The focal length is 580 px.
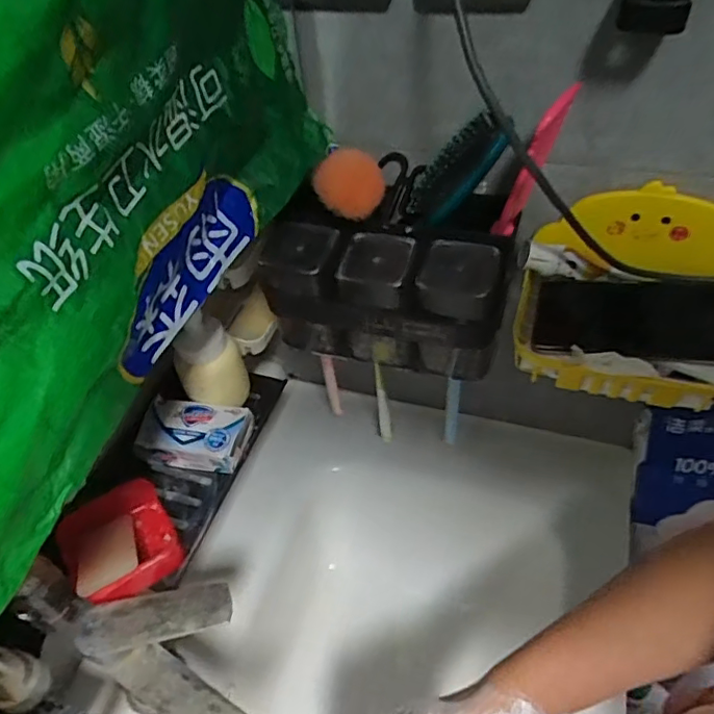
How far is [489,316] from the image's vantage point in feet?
1.59

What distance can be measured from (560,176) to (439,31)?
15.9 centimetres

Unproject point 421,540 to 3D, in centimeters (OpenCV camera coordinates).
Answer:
(8.2, 23.4, 74.1)

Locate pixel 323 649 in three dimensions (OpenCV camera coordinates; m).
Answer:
(-0.040, 0.349, 0.692)

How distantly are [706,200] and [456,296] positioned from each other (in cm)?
22.5

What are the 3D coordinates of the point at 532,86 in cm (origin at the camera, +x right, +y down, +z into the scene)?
(15.1, -23.3, 50.0)

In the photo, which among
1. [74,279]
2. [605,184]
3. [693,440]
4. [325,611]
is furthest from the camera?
[325,611]

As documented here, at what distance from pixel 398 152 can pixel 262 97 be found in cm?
15.6

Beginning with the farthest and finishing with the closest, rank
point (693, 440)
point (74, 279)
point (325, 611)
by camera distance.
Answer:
point (325, 611)
point (693, 440)
point (74, 279)

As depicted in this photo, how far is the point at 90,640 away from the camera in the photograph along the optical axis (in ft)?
1.43

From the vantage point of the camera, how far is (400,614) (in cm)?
72.0

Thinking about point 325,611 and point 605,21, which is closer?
point 605,21

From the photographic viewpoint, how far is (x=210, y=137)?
14.93 inches

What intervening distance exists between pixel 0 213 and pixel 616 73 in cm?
44.2

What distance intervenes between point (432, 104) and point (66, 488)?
1.401ft

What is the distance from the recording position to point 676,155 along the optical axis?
0.47 meters

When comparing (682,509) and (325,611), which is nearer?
(682,509)

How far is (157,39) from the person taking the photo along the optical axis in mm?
306

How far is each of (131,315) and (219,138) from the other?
145 millimetres

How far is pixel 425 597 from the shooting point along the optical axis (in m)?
0.73

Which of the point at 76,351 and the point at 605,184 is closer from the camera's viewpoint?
the point at 76,351

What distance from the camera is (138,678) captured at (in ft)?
1.46

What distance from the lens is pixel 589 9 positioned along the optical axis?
1.469 ft
